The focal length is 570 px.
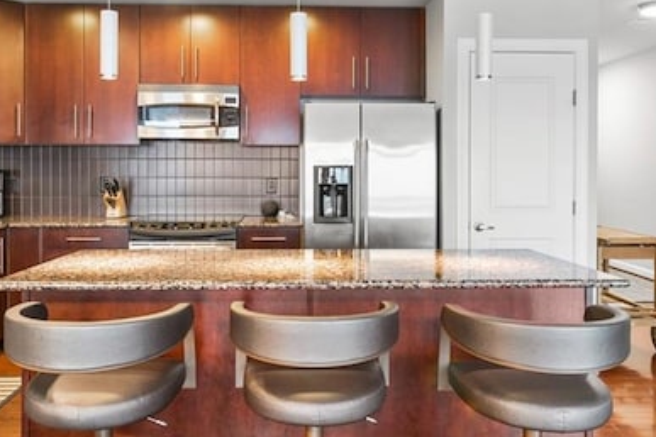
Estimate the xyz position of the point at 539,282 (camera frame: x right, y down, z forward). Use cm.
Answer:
(74, 22, 204)

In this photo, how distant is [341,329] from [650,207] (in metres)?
6.18

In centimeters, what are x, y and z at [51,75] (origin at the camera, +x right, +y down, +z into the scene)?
(-208, -108, 418)

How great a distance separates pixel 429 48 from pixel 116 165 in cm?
262

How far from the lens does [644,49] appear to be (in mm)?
6550

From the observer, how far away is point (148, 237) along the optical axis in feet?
13.0

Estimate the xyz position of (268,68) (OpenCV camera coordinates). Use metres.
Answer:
(-0.45, -1.15, 4.27)

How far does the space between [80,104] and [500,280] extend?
3463mm

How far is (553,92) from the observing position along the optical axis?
383cm

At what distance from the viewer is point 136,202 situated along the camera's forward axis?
459cm

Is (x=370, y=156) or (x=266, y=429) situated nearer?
(x=266, y=429)

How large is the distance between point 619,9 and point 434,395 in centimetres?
408

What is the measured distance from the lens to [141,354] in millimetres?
1709

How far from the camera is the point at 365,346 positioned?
175 cm

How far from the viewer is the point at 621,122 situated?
23.6ft

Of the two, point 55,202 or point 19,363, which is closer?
point 19,363

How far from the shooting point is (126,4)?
416 centimetres

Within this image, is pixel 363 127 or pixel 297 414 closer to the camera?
pixel 297 414

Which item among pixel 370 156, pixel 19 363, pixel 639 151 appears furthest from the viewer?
pixel 639 151

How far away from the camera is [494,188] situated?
12.6ft

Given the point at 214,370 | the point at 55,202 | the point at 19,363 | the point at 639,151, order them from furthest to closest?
the point at 639,151 → the point at 55,202 → the point at 214,370 → the point at 19,363

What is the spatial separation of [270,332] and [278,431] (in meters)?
0.70

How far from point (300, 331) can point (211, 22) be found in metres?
3.22
